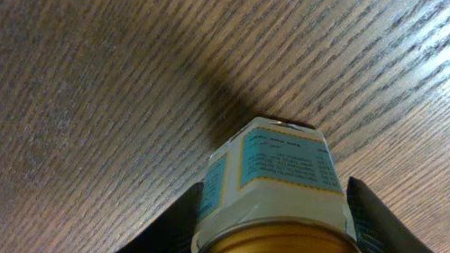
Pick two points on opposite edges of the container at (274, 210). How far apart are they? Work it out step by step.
True size ≈ 3.9 cm
Edges: (204, 186), (340, 186)
Size in pixels = 340 − 204 = 136 px
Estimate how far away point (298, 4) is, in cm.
8.2
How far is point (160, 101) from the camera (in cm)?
9.4
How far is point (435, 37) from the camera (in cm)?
8.8
